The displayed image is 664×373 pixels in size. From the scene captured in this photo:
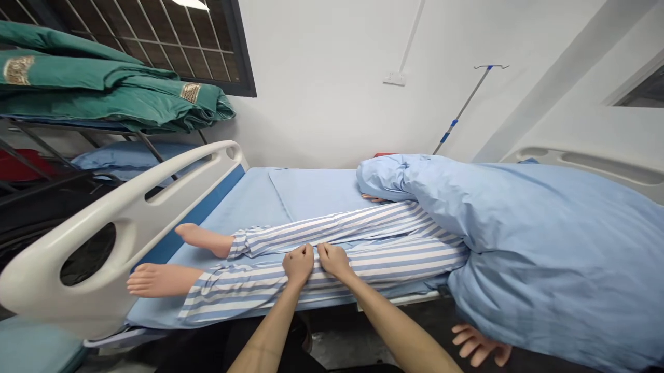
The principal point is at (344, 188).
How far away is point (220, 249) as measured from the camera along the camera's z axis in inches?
18.65

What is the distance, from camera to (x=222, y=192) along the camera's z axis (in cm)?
74.1

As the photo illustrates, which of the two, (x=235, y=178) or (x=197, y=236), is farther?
(x=235, y=178)

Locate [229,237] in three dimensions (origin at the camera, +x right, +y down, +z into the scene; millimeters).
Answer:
(-345, 197, 485)

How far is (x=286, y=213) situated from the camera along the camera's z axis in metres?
0.69

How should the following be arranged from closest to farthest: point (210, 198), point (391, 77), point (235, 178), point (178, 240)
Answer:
1. point (178, 240)
2. point (210, 198)
3. point (235, 178)
4. point (391, 77)

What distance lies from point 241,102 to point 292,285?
4.764ft

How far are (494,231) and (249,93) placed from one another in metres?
1.57

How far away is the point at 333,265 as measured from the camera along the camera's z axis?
38.7 cm

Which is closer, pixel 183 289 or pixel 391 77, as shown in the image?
pixel 183 289

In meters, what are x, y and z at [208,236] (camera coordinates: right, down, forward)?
(-0.388, 0.186, 0.459)

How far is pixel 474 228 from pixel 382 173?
1.352 feet

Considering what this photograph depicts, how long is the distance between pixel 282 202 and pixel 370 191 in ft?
1.44

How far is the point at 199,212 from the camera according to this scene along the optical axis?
59.5cm

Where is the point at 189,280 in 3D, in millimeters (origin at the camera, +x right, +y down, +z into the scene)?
(-355, 282, 370)

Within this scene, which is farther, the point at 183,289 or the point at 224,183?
the point at 224,183

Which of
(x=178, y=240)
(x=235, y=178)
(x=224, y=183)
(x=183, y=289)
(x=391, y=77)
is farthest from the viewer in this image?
(x=391, y=77)

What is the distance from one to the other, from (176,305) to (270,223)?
1.071 ft

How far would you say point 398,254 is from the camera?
47.0 cm

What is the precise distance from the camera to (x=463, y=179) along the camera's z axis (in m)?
0.50

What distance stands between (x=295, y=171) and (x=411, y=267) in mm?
888

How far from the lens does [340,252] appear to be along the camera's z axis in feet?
1.41

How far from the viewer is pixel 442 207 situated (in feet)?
1.64
